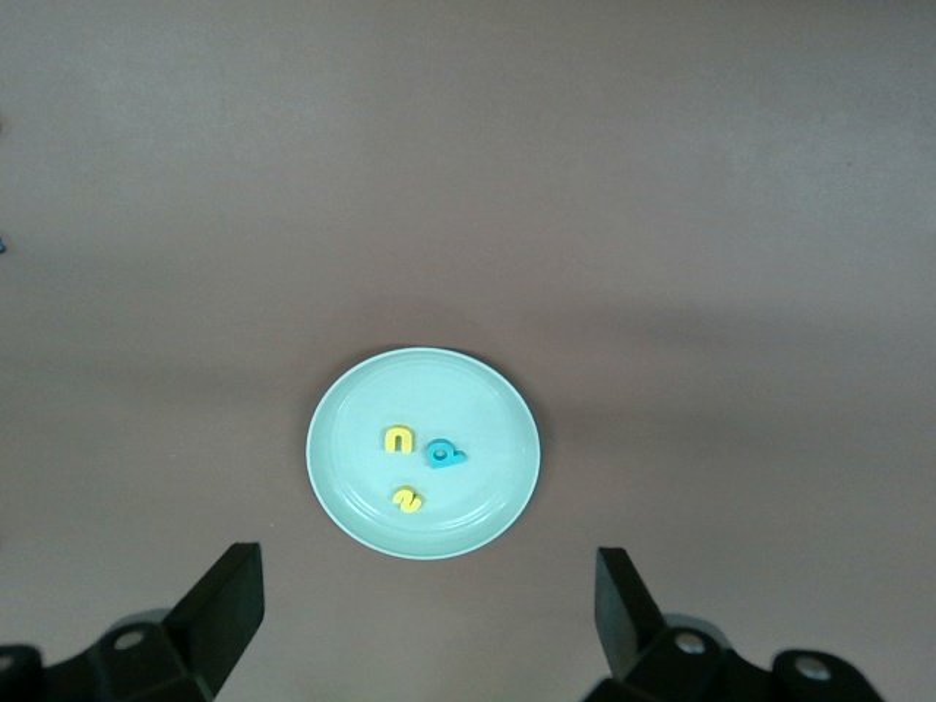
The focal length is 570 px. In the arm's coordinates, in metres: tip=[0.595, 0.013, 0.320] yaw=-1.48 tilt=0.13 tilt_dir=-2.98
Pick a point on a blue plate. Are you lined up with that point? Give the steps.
Blue plate: at (470, 471)
Going straight down, the gripper lands at: (450, 330)
Error right in the picture ≈ 0.014 m
Error up in the picture ≈ -0.129 m
Picture right, in the arm's axes = (cos(yaw), sin(yaw)) = (cos(-1.48), sin(-1.48)) = (0.091, -0.996)
Picture up, in the arm's axes = (-sin(yaw), cos(yaw)) = (0.996, 0.091)
Move = error right × picture right + error up × picture up = 0.014 × (0.091, -0.996) + (-0.129) × (0.996, 0.091) = (-0.127, -0.026) m
Target = tip + move = (0.595, 0.013) + (-0.127, -0.026) = (0.468, -0.013) m
Length of the move = √((-0.127)² + (-0.026)²) = 0.130 m
Lined up (within 0.02 m)? 0.130 ≥ 0.02, so no
